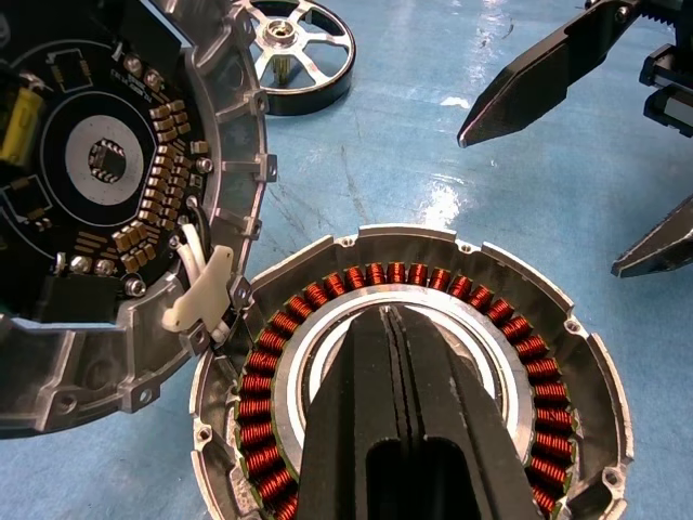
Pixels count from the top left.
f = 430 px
Find the depth of the spot at pixel (476, 413). Reply in plain English.
=> From where the picture was taken, the spot at pixel (476, 413) is about 6.6 centimeters away.
Find the depth of the spot at pixel (328, 152). Reply in plain English.
=> From where the picture was taken, the spot at pixel (328, 152) is about 20.3 centimeters away.
Find the depth of the spot at pixel (295, 429). Reply in plain English.
=> From where the picture was taken, the spot at pixel (295, 429) is about 9.4 centimeters away.
Find the depth of the spot at pixel (109, 212). Reply in plain English.
=> From where the picture was taken, the spot at pixel (109, 212) is about 7.8 centimeters away.
Find the depth of the spot at pixel (26, 254). Reply in plain English.
=> From where the picture was taken, the spot at pixel (26, 254) is about 6.5 centimeters away.
